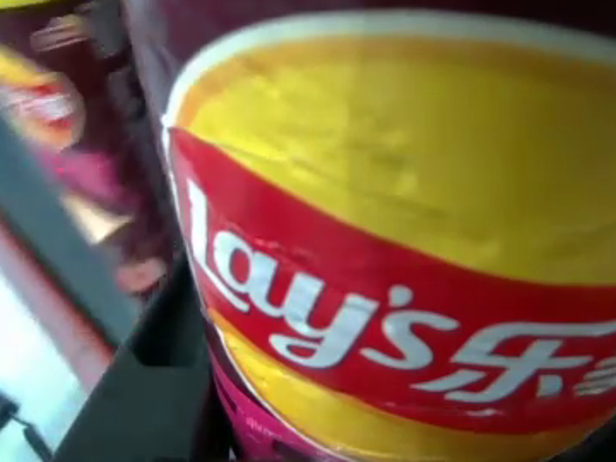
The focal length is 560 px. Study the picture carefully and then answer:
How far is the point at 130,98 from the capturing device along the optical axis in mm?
218

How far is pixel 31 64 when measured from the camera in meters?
0.194

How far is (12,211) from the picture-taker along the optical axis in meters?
0.401

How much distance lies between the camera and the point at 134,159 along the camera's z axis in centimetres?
23.6

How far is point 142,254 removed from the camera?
10.92 inches

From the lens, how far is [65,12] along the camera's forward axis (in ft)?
0.609

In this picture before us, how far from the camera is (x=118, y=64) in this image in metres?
0.207

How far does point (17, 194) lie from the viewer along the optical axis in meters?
0.412

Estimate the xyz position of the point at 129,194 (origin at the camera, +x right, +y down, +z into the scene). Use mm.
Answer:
(-78, -16, 248)

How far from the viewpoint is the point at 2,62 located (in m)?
0.193
